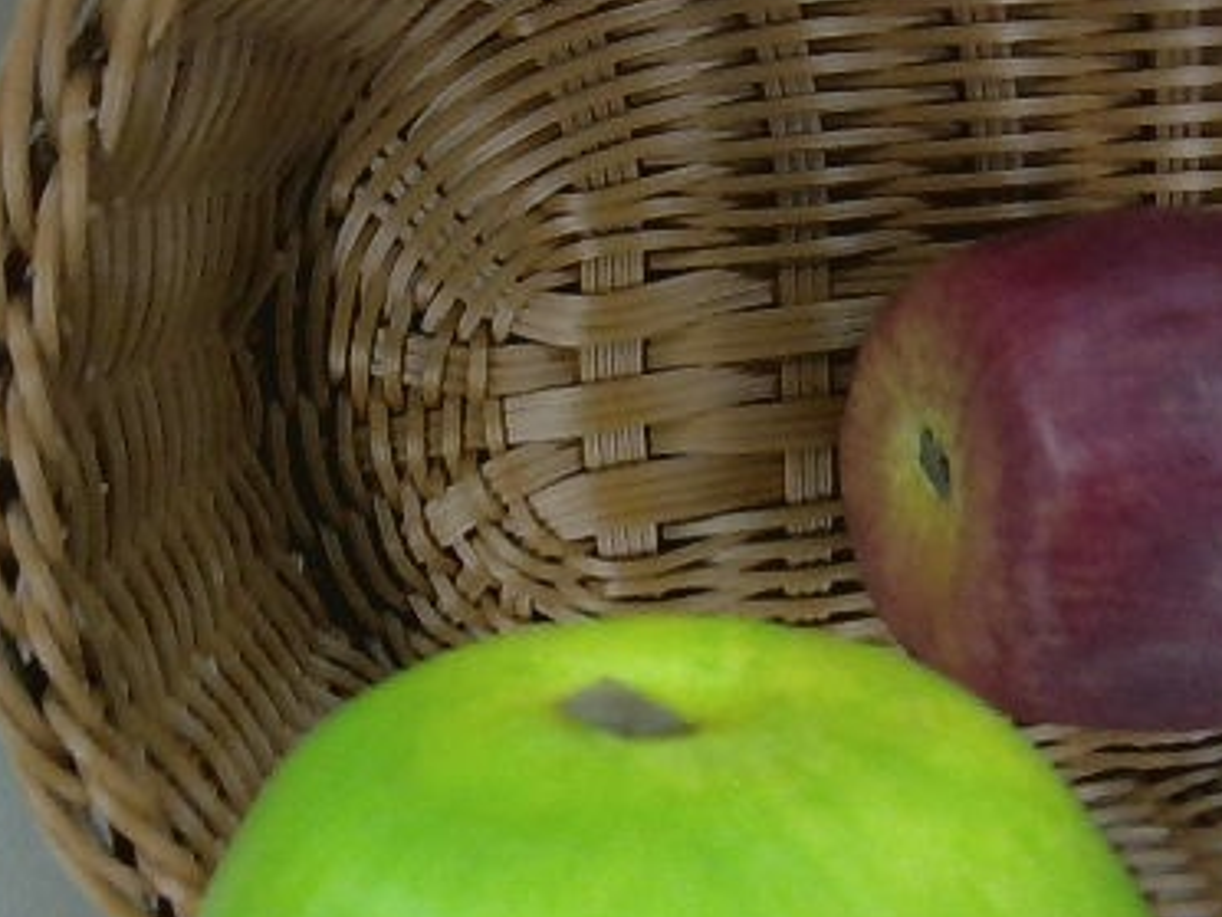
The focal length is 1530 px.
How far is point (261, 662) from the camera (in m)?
0.245
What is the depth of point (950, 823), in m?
0.144
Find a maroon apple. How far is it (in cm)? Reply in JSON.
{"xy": [1154, 442], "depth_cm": 19.6}
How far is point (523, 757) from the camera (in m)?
0.149
